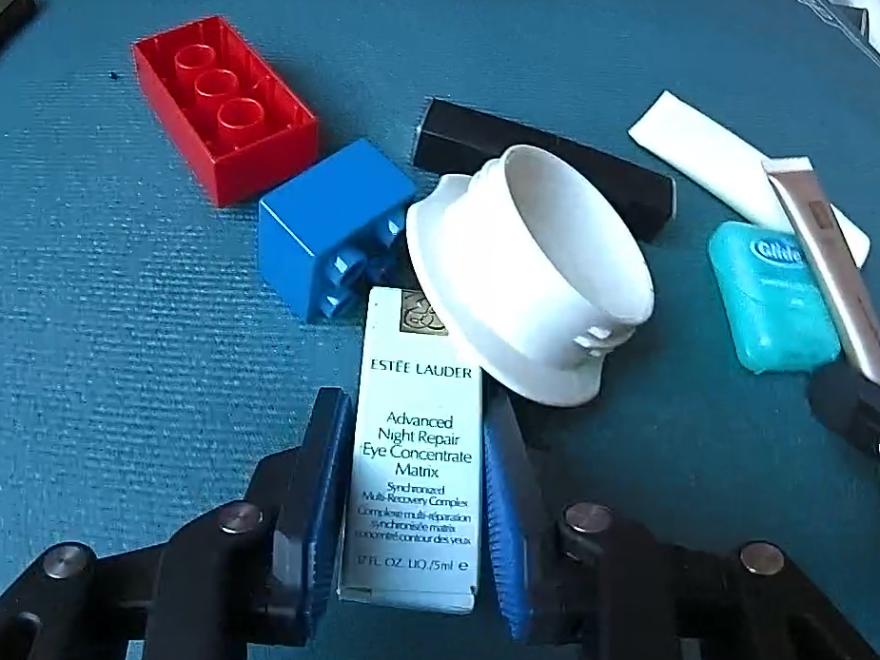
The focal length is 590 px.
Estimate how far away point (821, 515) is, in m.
0.12
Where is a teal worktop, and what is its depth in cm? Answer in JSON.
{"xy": [36, 384], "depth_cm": 11.8}
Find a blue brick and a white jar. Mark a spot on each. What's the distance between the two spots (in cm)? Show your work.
Blue brick: at (333, 227), depth: about 12.1 cm
White jar: at (536, 280), depth: about 10.8 cm
Offset in the image plane: about 4.1 cm
Depth offset = 12.1 - 10.8 = 1.3 cm
Distance = sqrt(offset in the image plane^2 + depth offset^2) = sqrt(4.1^2 + 1.3^2) = 4.3 cm
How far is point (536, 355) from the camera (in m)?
0.11
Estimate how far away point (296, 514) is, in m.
0.08
